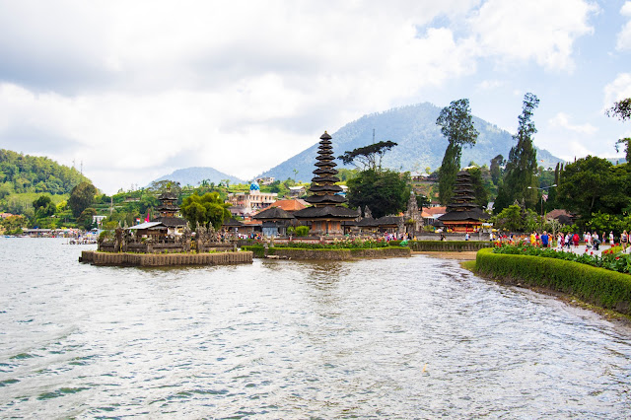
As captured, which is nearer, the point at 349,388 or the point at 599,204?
the point at 349,388

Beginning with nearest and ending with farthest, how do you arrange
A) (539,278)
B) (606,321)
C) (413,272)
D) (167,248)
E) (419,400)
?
1. (419,400)
2. (606,321)
3. (539,278)
4. (413,272)
5. (167,248)

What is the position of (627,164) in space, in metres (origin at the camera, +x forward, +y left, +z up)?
(54.72, -32.13, 4.72)

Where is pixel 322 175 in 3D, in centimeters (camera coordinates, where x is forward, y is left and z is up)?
(7494, -104, 480)

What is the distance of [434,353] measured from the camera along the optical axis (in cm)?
1559

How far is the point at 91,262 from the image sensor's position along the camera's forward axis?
178 feet

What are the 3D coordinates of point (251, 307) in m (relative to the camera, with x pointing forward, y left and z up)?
(24.39, 2.92, -4.46)

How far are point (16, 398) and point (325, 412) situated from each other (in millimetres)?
7125

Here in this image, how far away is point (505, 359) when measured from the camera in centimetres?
1493

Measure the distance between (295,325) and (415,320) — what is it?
4.69 metres

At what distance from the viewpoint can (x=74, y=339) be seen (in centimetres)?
1794

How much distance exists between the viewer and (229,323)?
20.5 meters

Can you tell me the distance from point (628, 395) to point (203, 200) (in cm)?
6159

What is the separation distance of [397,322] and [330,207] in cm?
5016

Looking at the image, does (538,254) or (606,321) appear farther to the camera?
(538,254)

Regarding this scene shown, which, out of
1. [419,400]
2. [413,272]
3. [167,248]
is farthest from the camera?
[167,248]

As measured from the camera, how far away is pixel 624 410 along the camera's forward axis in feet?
35.7

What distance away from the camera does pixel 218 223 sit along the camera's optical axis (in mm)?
69250

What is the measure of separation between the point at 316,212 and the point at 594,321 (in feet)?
168

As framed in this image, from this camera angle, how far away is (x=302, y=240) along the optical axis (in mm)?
61531

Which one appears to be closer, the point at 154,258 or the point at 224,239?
the point at 154,258

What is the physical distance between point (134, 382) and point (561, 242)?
3418 centimetres

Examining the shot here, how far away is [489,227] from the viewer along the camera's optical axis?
3123 inches
